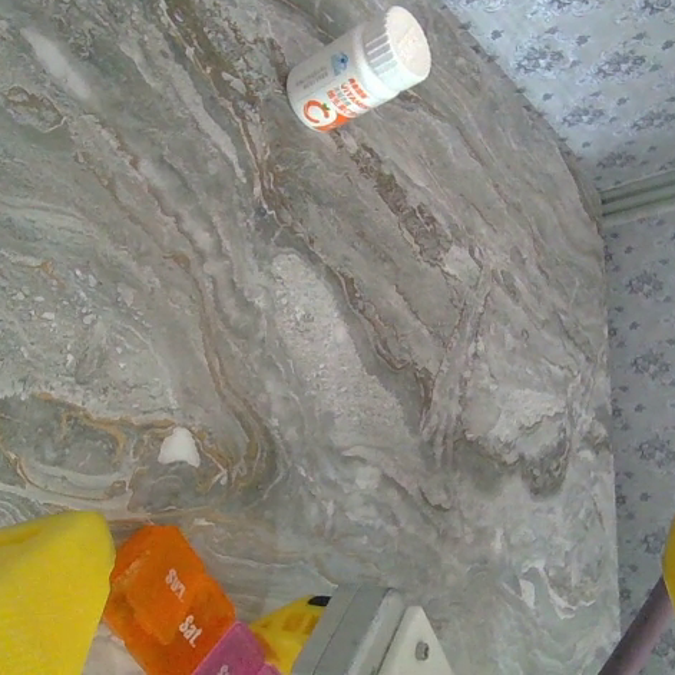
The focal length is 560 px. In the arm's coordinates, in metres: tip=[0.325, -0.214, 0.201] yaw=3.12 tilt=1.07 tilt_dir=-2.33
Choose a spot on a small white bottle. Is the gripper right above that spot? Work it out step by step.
Small white bottle: pixel (380, 59)
Spot straight below the gripper: (5, 508)
Gap right in the image ≈ 0.119 m
Gap up in the image ≈ 0.231 m
Image right, in the arm's axes = (cos(yaw), sin(yaw)) = (cos(3.12), sin(3.12)) = (-1.000, 0.022)
Image up, in the arm's axes = (-sin(yaw), cos(yaw)) = (-0.022, -1.000)
Move = gap right · image right + gap up · image up = 0.119 · (-1.000, 0.022) + 0.231 · (-0.022, -1.000) = (-0.124, -0.228) m
Goal = tip + move = (0.325, -0.214) + (-0.124, -0.228) = (0.201, -0.442) m
Distance to move = √((-0.124)² + (-0.228)²) = 0.260 m
Lined up (within 0.02 m)? 0.260 ≥ 0.02, so no
